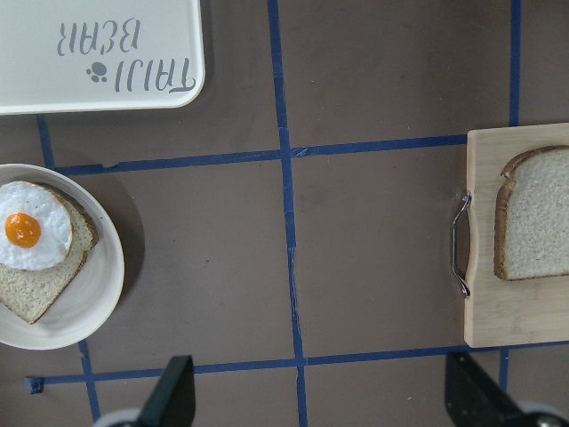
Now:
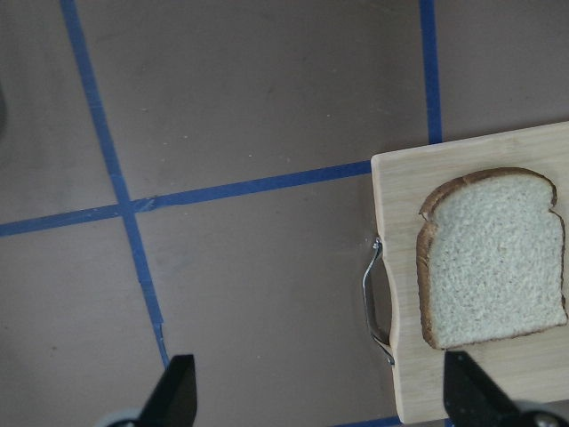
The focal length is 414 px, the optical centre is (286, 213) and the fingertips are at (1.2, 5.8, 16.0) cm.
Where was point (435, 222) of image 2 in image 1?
[515, 179]
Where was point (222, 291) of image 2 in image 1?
[345, 225]
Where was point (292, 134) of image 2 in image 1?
[413, 110]
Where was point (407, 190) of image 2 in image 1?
[494, 156]
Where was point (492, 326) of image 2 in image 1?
[548, 265]
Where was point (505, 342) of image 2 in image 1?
[555, 282]
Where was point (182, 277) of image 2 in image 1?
[317, 211]
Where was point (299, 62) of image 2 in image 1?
[425, 60]
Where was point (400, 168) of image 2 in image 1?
[490, 139]
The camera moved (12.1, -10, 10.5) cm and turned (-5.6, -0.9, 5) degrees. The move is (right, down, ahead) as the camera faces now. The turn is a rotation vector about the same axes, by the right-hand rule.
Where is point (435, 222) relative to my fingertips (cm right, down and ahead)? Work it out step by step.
In image 1: (515, 179)
Lens distortion: small
Corrected for the turn = (515, 179) rotated by (5.6, 0.9, -5) degrees = (521, 117)
Disparity in y = 117 - 222 = -105 px
Pixels from centre = 117 - 213 = -96 px
Depth = (focal length × move down - pixels from centre × move ahead) / disparity = (414 × (-10) - (-96) × 10.5) / (-105) = (-4140 - (-1008)) / (-105) = -3132 / (-105) = 29.8 cm
Right of the camera = (x - centre x) × depth / focal length = (435 - 286) × 29.8 / 414 = 10.7 cm
Down from the camera = (y - centre y) × depth / focal length = (222 - 213) × 29.8 / 414 = 0.6 cm
From the fingertips = (right, down, depth) - fingertips = (10.7, 0.6, 29.8) - (1.2, 5.8, 16.0) = (9.5, -5.2, 13.8) cm
Between the fingers? no
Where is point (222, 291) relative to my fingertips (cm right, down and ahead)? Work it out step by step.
In image 1: (345, 225)
Lens distortion: small
Corrected for the turn = (345, 225) rotated by (5.6, 0.9, -5) degrees = (351, 179)
Disparity in x = 351 - 222 = 129 px
Pixels from centre = 351 - 286 = 65 px
Depth = (focal length × move right - pixels from centre × move ahead) / disparity = (414 × 12.1 - 65 × 10.5) / 129 = (5009.4 - 682.5) / 129 = 4326.9 / 129 = 33.5 cm
Right of the camera = (x - centre x) × depth / focal length = (222 - 286) × 33.5 / 414 = -5.2 cm
Down from the camera = (y - centre y) × depth / focal length = (291 - 213) × 33.5 / 414 = 6.3 cm
From the fingertips = (right, down, depth) - fingertips = (-5.2, 6.3, 33.5) - (1.2, 5.8, 16.0) = (-6.4, 0.5, 17.5) cm
Between the fingers? no
